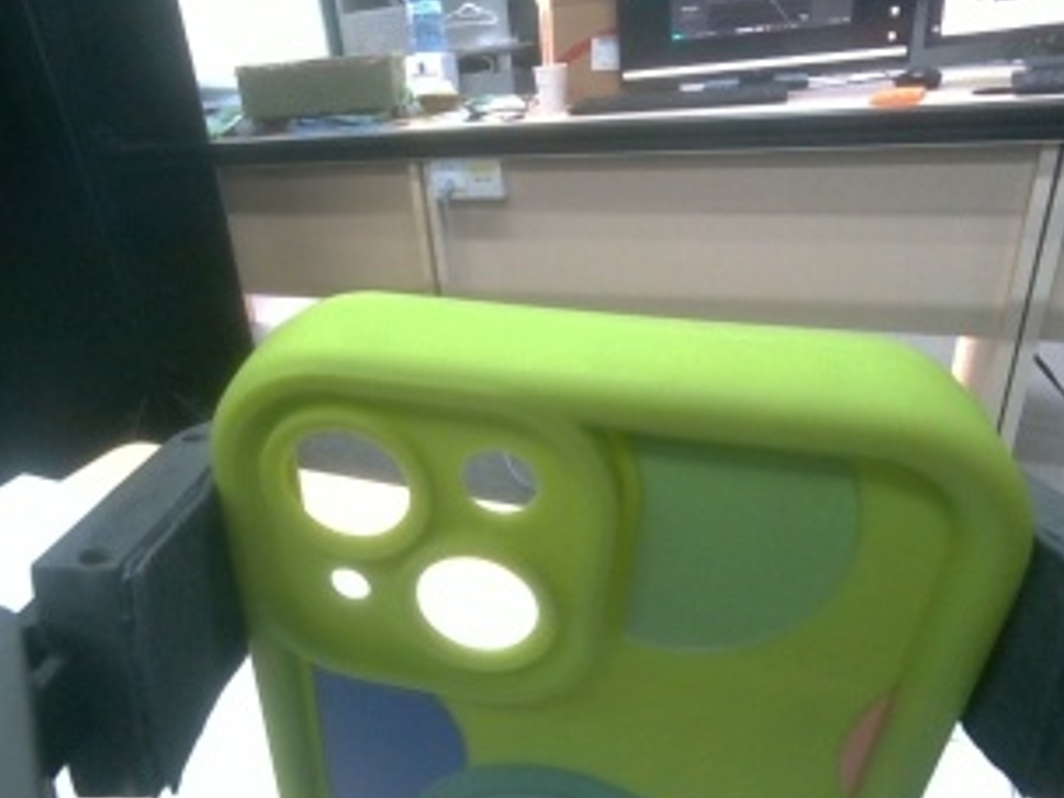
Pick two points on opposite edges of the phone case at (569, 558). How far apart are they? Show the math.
Real size ≈ 7.9 cm
Edges: (236, 558), (1027, 558)
Size in pixels = 1027 - 236 = 791 px
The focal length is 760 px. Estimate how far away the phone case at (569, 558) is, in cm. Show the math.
Distance from the camera = focal length · real size / size in pixels = 760 · 7.9 / 791 = 7.6 cm
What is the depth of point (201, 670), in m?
0.08
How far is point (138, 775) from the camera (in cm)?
7.1
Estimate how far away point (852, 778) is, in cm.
8.2
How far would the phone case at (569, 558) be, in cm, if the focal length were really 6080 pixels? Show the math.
Distance from the camera = focal length · real size / size in pixels = 6080 · 7.9 / 791 = 60.7 cm
